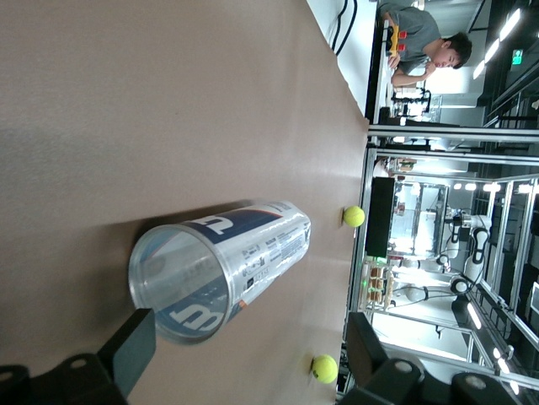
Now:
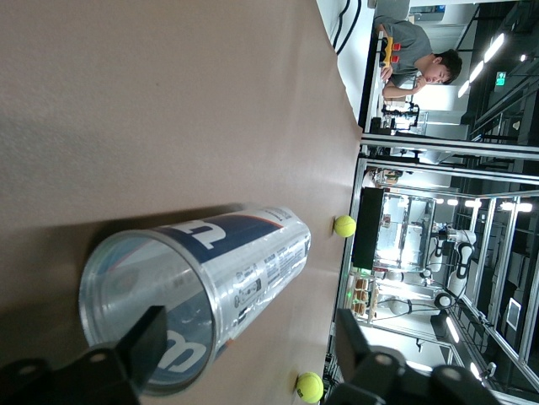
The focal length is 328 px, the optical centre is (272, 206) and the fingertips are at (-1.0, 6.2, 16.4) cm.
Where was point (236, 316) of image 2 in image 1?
[245, 283]
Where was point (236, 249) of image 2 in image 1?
[241, 234]
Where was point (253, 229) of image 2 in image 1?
[257, 220]
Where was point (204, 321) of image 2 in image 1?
[220, 296]
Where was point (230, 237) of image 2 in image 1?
[236, 226]
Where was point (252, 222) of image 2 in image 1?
[256, 214]
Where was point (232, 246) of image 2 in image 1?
[239, 232]
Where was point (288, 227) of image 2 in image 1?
[287, 216]
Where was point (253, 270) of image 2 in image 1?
[257, 249]
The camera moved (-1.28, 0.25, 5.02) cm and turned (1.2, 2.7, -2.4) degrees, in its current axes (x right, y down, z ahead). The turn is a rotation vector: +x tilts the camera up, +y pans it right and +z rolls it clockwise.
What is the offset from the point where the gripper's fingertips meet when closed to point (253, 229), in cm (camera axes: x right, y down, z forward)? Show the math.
Match in image 1: (257, 220)
Lens distortion: small
Without the rotation = (257, 220) rotated by (-1.2, -2.7, 2.4) degrees = (241, 226)
Disparity in x = 241 − 253 = -12 px
Pixels from centre = 241 − 272 = -31 px
Depth = (focal length × move right − pixels from centre × move ahead) / disparity = (328 × (-1.28) − (-31) × 5.02) / (-12) = (-419.84 − (-155.62)) / (-12) = -264.22 / (-12) = 22.0 cm
Right of the camera = (x − centre x) × depth / focal length = (253 − 272) × 22.0 / 328 = -1.3 cm
Down from the camera = (y − centre y) × depth / focal length = (229 − 206) × 22.0 / 328 = 1.5 cm
From the fingertips = (right, down, depth) − fingertips = (-1.3, 1.5, 22.0) − (-1.0, 6.2, 16.4) = (-0.3, -4.7, 5.6) cm
Between the fingers? no
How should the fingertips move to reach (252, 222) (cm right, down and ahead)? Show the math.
Match in image 1: (256, 214)
Lens distortion: small
Without the rotation = (256, 214) rotated by (-1.2, -2.7, 2.4) degrees = (240, 220)
Disparity in x = 240 − 252 = -12 px
Pixels from centre = 240 − 272 = -32 px
Depth = (focal length × move right − pixels from centre × move ahead) / disparity = (328 × (-1.28) − (-32) × 5.02) / (-12) = (-419.84 − (-160.64)) / (-12) = -259.2 / (-12) = 21.6 cm
Right of the camera = (x − centre x) × depth / focal length = (252 − 272) × 21.6 / 328 = -1.3 cm
Down from the camera = (y − centre y) × depth / focal length = (222 − 206) × 21.6 / 328 = 1.1 cm
From the fingertips = (right, down, depth) − fingertips = (-1.3, 1.1, 21.6) − (-1.0, 6.2, 16.4) = (-0.3, -5.1, 5.2) cm
Between the fingers? no
